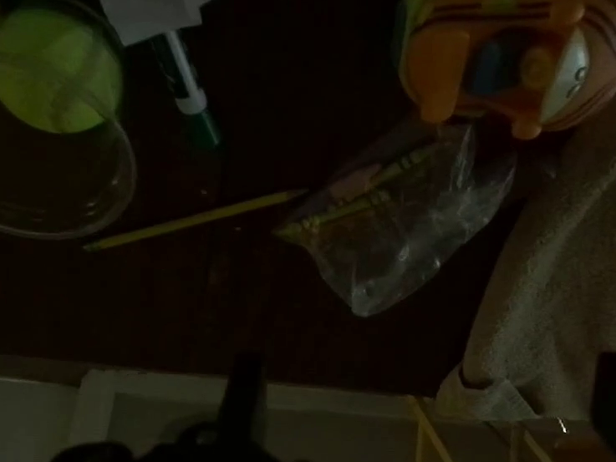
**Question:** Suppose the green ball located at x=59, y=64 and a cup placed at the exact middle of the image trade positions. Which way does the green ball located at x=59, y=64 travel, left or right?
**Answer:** Right

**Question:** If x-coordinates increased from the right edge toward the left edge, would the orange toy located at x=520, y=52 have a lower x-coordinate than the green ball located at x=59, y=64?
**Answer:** Yes

